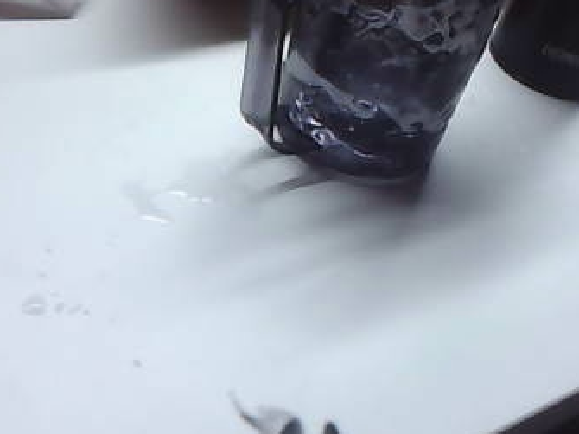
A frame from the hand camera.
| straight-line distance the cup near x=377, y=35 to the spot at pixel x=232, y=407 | 13.0 cm |
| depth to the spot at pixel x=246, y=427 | 23.4 cm |
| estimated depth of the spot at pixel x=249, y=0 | 39.7 cm |
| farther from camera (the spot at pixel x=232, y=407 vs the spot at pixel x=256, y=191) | the spot at pixel x=256, y=191 |
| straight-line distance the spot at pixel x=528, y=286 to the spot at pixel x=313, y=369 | 9.7 cm |
